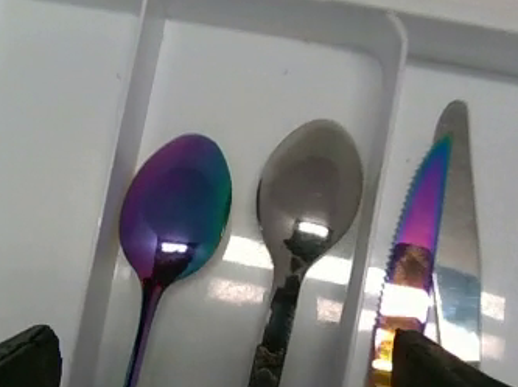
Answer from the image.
Prompt: How much distance separates the camera from the iridescent spoon seen at (x=179, y=198)? I need it in inches.
Response: 10

Prompt: How much distance separates the camera from the iridescent knife seen at (x=406, y=291)? I need it in inches.
Response: 10

Prompt: How much distance separates the camera from the silver spoon seen at (x=310, y=188)? I need it in inches.
Response: 10

